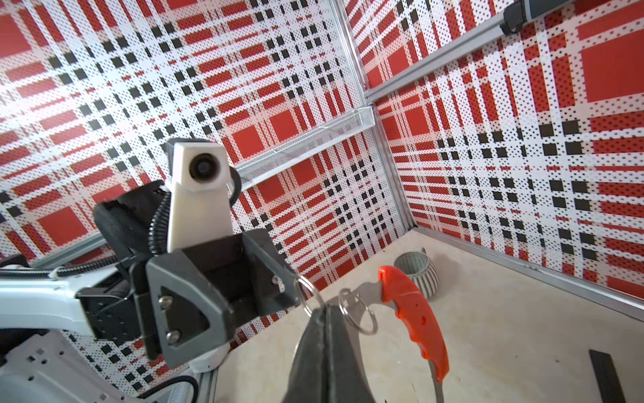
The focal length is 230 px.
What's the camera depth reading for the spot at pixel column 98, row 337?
About 24.8 cm.
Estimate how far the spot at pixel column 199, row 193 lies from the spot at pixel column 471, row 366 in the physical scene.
About 47.6 cm.
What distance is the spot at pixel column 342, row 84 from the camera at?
About 72.9 cm.
